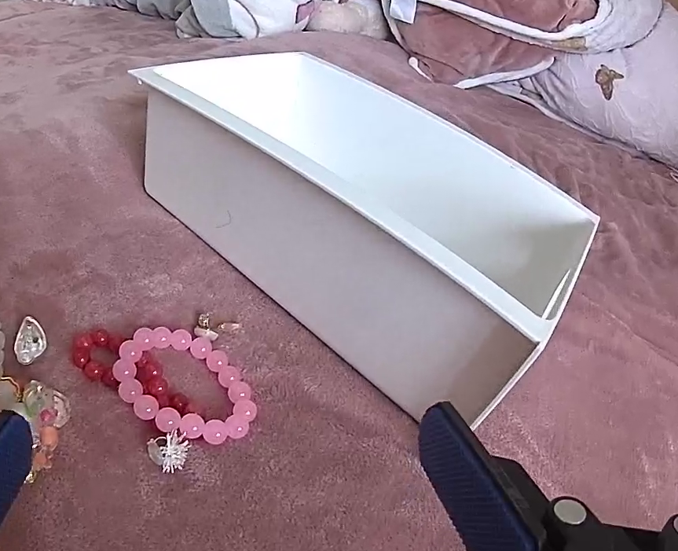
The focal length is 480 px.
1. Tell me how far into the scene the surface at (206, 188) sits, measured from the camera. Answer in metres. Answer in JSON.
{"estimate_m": 0.291}
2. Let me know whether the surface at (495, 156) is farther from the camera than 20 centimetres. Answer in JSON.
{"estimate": true}
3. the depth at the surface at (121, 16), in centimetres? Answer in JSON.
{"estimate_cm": 90.1}
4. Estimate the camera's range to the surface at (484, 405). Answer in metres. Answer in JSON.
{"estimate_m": 0.215}
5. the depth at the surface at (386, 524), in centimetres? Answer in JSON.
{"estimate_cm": 19.9}
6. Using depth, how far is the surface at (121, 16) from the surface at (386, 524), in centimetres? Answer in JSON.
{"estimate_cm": 111.1}
